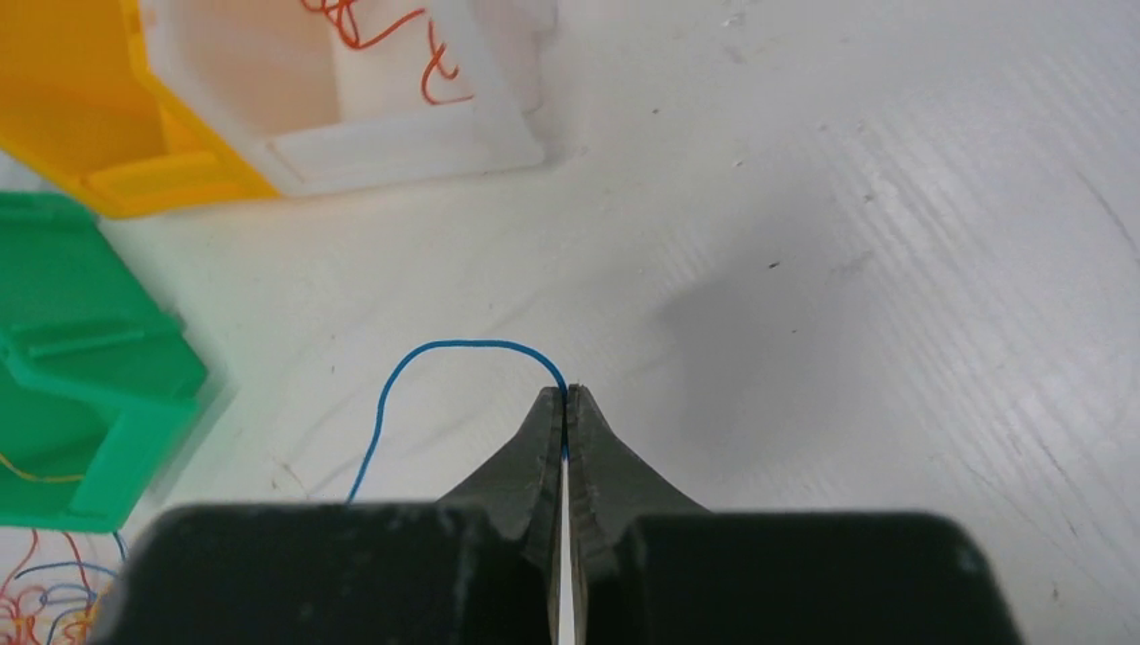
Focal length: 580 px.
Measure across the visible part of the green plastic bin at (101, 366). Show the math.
Physical size: about 17.0 cm
Edges: (103, 238), (103, 531)
Size in the image = 531 - 238 = 293 px
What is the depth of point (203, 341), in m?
0.326
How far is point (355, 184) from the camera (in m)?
0.234
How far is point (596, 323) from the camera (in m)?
0.235
